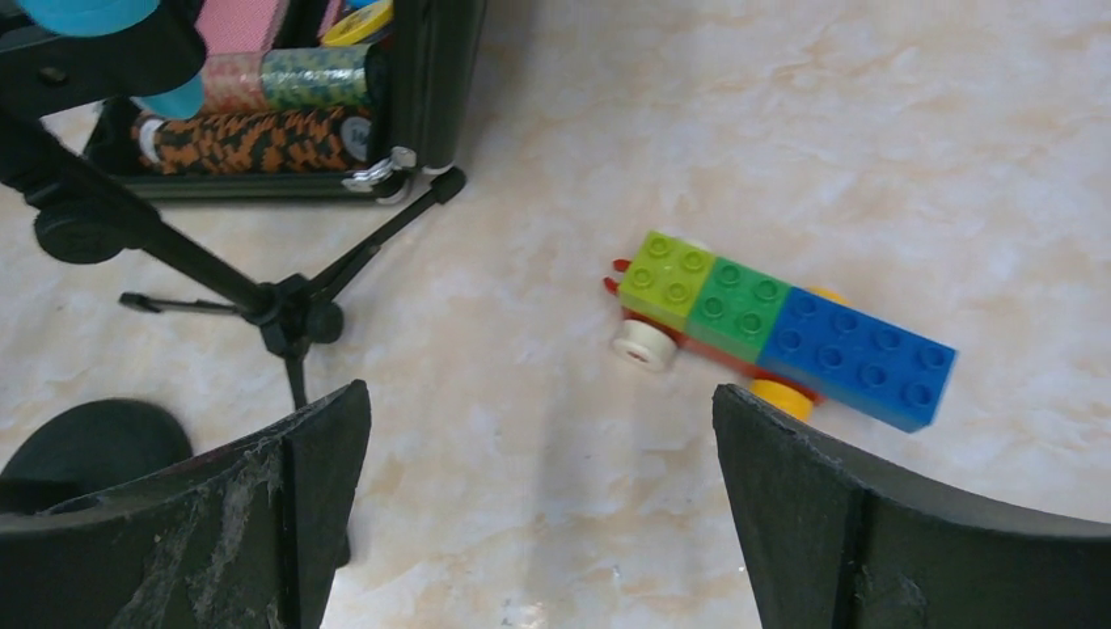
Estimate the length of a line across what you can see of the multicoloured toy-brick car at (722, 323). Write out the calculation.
Physical size: about 14.4 cm
Edges: (604, 281), (939, 402)
Size in pixels = sqrt((939 - 604)^2 + (402 - 281)^2) = 356 px
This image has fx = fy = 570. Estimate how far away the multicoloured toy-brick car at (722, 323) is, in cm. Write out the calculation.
Distance = focal length * physical size / size in pixels = 570 * 14.4 / 356 = 23.1 cm
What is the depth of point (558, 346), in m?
0.288
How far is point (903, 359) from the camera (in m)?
0.213
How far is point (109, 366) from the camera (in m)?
0.329
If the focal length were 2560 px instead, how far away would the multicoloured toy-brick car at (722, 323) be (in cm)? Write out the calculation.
Distance = focal length * physical size / size in pixels = 2560 * 14.4 / 356 = 103.6 cm
